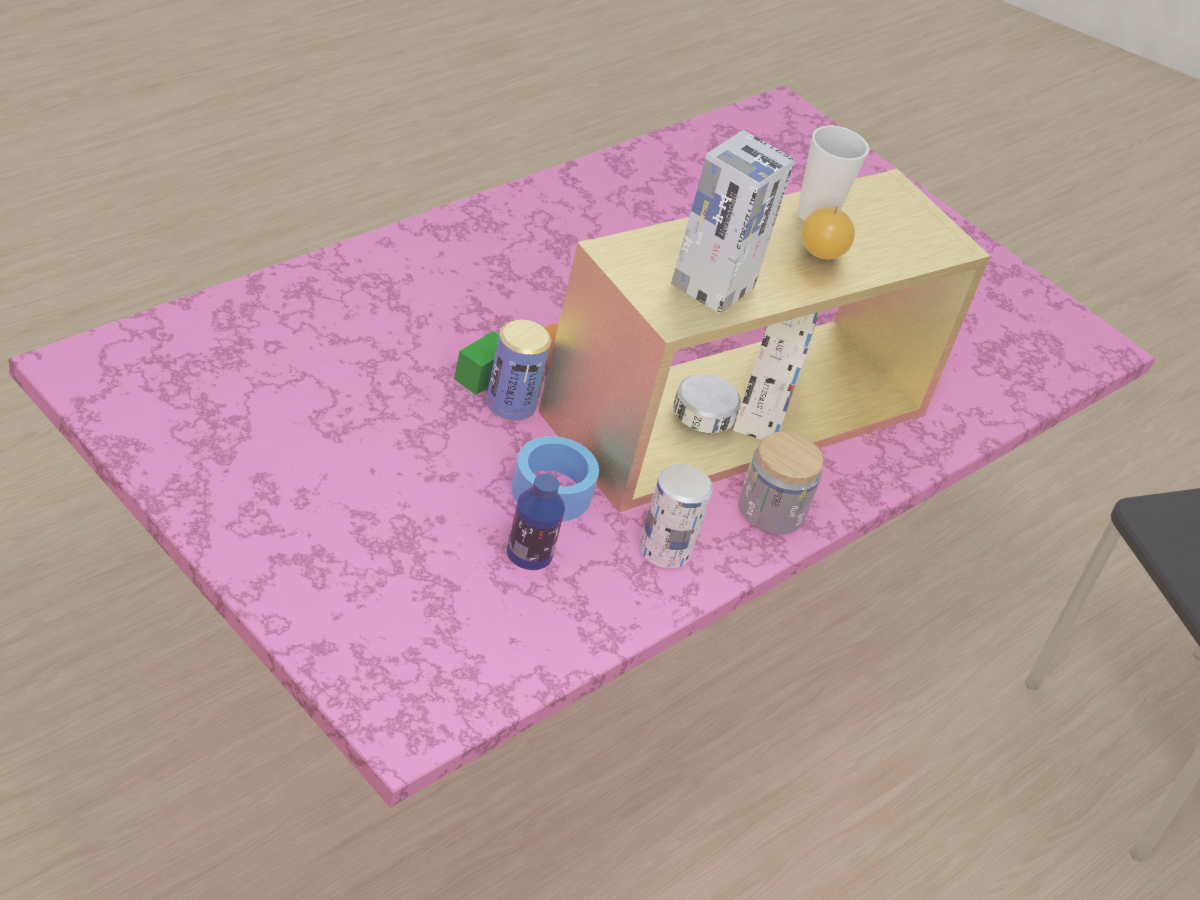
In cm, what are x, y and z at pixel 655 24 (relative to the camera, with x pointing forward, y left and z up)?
(500.1, -14.4, 110.5)

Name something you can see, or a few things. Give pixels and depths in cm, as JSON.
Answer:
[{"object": "box", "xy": [731, 220], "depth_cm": 219.6}, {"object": "block", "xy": [477, 363], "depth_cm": 248.0}]

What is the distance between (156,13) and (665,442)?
260.3 centimetres

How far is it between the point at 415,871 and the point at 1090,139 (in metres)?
2.938

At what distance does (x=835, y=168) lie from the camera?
237.4 centimetres

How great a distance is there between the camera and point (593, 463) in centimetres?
238.7

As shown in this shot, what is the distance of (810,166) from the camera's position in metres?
2.398

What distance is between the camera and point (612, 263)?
7.566 ft

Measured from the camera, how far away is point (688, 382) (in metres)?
2.530

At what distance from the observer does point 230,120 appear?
170.52 inches

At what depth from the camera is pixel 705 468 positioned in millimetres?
2467

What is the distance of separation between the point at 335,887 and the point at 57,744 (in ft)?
1.648

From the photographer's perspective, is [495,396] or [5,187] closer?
[495,396]

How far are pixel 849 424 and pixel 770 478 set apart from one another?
259mm

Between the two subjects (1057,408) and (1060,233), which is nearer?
(1057,408)

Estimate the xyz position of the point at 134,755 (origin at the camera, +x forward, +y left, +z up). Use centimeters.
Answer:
(304.2, 73.5, -48.2)

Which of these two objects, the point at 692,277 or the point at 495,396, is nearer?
the point at 692,277

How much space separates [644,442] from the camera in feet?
7.636
